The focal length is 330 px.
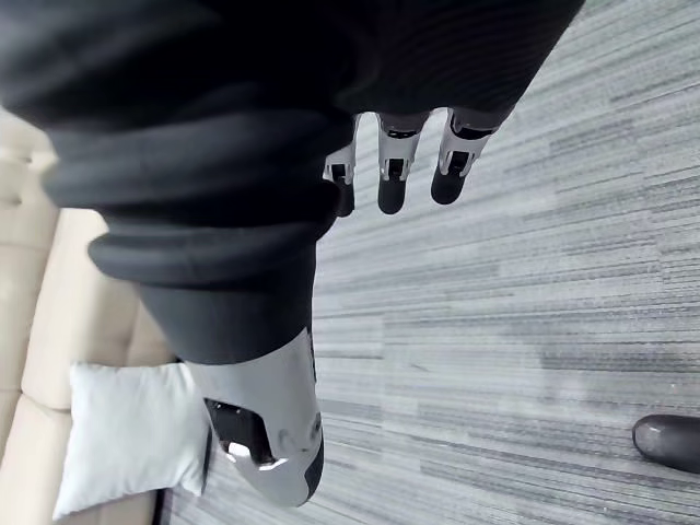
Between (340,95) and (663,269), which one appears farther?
(663,269)

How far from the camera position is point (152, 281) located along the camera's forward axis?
57mm

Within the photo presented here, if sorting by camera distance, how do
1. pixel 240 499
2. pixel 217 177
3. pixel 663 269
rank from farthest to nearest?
pixel 240 499
pixel 663 269
pixel 217 177

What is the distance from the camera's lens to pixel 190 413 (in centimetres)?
107.2

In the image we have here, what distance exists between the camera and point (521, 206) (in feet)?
2.095

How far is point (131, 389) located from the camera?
3.333 ft

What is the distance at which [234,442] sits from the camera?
75 mm

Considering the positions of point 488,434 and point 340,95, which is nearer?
point 340,95

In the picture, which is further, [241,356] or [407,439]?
[407,439]

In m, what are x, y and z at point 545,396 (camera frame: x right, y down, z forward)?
(0.343, 0.205, 0.554)

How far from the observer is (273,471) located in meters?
0.080

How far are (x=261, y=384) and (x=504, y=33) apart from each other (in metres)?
0.083

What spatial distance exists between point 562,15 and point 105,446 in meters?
1.251

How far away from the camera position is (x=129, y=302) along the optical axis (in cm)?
116.5

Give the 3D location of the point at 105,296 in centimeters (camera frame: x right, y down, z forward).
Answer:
(-79.9, 7.4, 111.0)

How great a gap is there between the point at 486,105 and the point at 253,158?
0.068 meters

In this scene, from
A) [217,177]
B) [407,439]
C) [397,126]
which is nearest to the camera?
[217,177]

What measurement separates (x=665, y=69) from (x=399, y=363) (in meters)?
0.713

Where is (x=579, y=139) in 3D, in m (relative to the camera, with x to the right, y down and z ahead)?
(0.434, -0.248, 0.600)

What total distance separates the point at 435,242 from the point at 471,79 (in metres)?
0.690

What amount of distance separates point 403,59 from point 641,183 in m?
0.682

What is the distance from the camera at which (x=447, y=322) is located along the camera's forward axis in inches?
26.76

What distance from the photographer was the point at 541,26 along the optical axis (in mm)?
62
